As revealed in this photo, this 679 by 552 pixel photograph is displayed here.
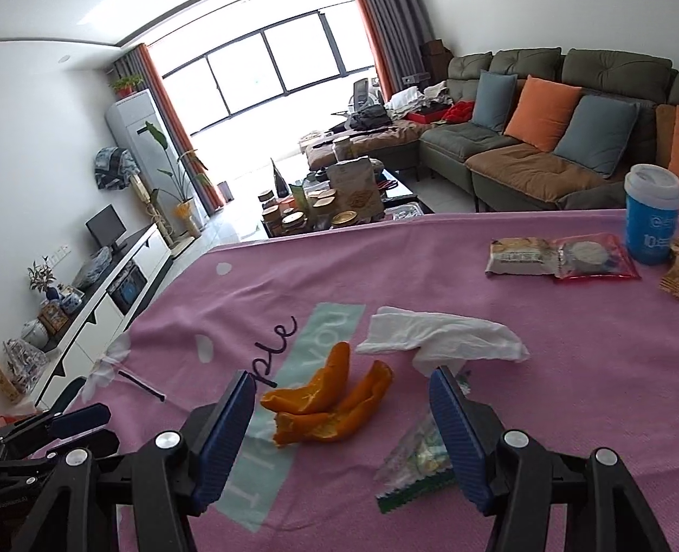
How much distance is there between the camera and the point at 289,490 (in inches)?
5.78

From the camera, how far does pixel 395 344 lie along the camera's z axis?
0.181 m

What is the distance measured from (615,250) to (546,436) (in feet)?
0.560

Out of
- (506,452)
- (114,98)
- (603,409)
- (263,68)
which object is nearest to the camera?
(506,452)

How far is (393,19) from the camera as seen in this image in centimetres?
253.9

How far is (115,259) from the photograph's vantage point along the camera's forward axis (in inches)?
79.52

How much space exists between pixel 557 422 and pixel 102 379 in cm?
39.6

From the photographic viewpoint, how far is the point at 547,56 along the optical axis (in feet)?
3.959

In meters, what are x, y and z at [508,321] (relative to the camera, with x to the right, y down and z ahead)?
(0.108, 0.028, 0.192)

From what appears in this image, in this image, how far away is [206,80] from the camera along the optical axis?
12.322ft

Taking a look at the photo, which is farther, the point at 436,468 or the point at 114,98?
the point at 114,98

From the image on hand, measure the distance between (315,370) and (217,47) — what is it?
4.832m

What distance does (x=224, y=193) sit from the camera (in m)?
3.607

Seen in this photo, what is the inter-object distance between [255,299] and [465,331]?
203mm

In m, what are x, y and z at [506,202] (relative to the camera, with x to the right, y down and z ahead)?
(0.654, -0.294, 1.168)

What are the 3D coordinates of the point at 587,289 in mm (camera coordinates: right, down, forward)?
(174, 7, 187)

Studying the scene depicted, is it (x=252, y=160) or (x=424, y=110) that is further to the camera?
(x=252, y=160)

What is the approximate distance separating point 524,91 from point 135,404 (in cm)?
185.9

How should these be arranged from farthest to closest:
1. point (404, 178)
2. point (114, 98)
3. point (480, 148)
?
1. point (114, 98)
2. point (404, 178)
3. point (480, 148)

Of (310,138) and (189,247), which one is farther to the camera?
(310,138)

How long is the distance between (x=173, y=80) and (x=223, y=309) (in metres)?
4.710

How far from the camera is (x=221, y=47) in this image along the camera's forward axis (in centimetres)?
351.9

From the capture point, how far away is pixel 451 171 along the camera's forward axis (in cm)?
167.1
